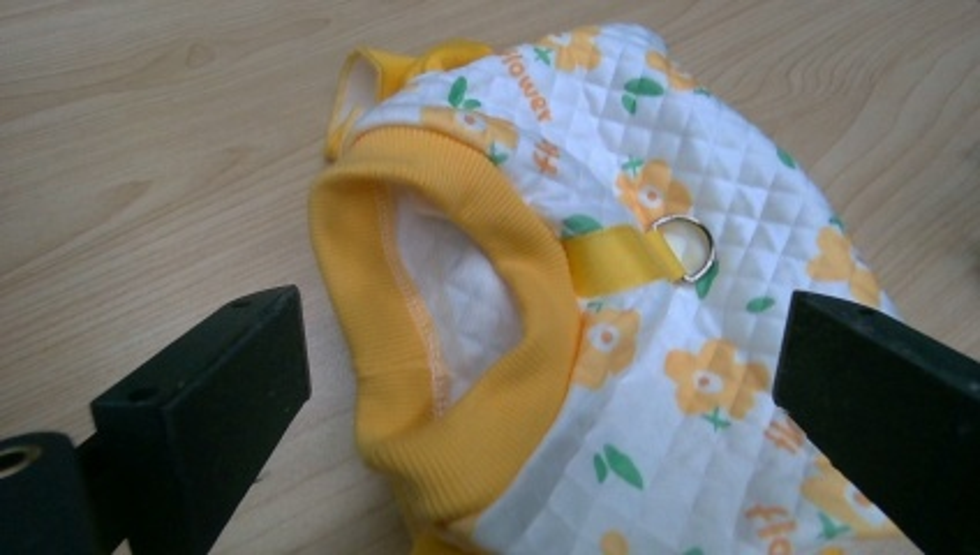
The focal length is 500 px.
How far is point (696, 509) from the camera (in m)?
0.12
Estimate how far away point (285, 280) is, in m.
0.17
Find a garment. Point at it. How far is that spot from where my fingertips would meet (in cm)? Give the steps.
Where the fingertips would meet: at (533, 311), depth ~ 11.4 cm
Garment: at (576, 428), depth ~ 13.0 cm
Ahead = object depth - fingertip depth = 13.0 - 11.4 = 1.6 cm
Right of the fingertips ~ 1.3 cm
Down from the fingertips ~ 3.2 cm
Total distance = sqrt(ahead**2 + right**2 + down**2) = sqrt(1.6**2 + 1.3**2 + 3.2**2) = 3.8 cm
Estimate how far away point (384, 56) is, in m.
0.19
